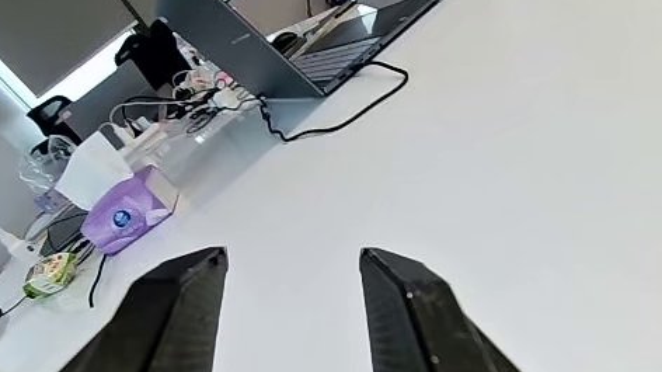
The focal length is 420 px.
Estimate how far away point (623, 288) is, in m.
0.168
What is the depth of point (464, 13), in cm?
51.8
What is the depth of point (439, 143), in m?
0.330
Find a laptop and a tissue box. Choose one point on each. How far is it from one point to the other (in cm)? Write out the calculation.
Laptop: pixel (239, 52), depth ~ 60.4 cm
Tissue box: pixel (142, 200), depth ~ 57.0 cm
Difference across the image ~ 24.6 cm
Depth difference = 60.4 - 57.0 = 3.4 cm
Straight-line distance = sqrt(difference across the image**2 + depth difference**2) = sqrt(24.6**2 + 3.4**2) = 24.8 cm
